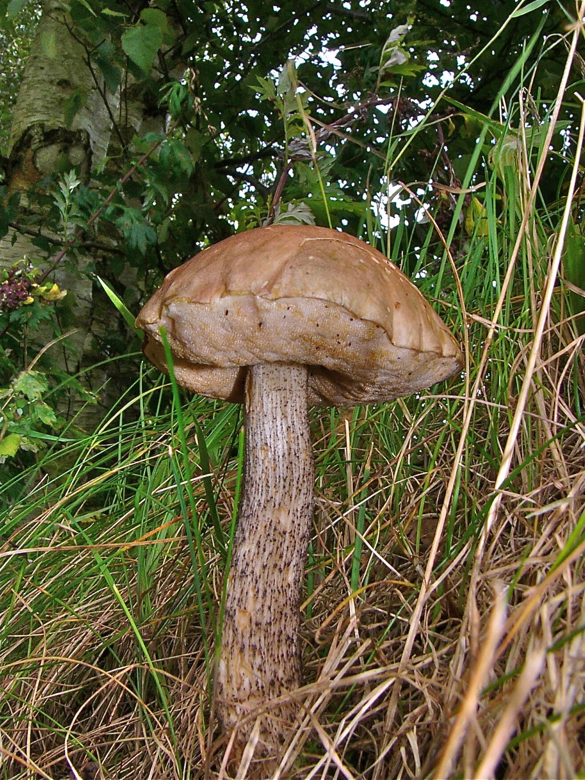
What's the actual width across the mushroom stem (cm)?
2.5 centimetres
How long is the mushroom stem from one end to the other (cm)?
13.7 centimetres
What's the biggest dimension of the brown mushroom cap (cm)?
9.9 centimetres
